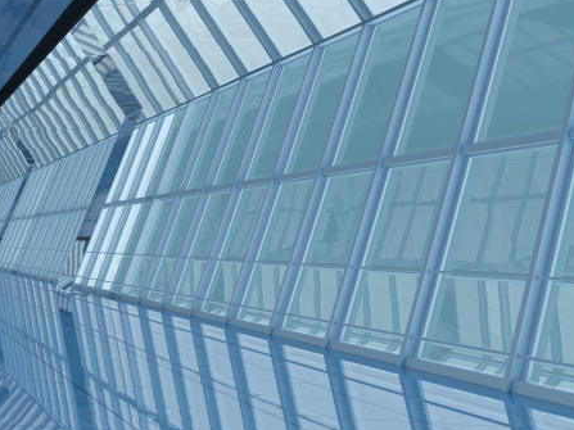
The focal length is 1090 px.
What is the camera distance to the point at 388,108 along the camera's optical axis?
37.5 meters

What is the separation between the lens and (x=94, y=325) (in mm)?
14183

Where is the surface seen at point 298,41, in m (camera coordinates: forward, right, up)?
(17.68, 0.22, 2.73)

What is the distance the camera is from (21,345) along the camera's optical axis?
1012 centimetres

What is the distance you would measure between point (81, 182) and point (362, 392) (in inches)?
1144

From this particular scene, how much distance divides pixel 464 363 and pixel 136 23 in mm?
25266

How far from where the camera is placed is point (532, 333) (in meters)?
10.3

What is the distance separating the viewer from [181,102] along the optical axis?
25699 mm

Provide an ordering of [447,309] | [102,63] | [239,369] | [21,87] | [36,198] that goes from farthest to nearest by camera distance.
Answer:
[36,198], [447,309], [21,87], [102,63], [239,369]

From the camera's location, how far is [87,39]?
14.7m

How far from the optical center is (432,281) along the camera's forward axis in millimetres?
12222

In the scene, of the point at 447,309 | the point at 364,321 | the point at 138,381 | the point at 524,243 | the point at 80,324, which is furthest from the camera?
the point at 524,243

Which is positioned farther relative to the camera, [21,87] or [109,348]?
[21,87]

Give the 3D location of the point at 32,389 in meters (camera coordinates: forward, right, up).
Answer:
(7.03, -1.55, -1.03)

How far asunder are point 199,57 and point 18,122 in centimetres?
937

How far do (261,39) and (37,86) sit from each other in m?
4.83

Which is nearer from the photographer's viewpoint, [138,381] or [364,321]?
[138,381]

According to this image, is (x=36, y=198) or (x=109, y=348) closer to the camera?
(x=109, y=348)

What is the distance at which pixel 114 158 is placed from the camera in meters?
26.8

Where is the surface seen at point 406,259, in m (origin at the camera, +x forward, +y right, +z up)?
(35.64, 3.59, -1.21)

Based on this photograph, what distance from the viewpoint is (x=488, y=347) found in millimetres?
38041

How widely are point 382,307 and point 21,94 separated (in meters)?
17.1

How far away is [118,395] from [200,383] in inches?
52.2
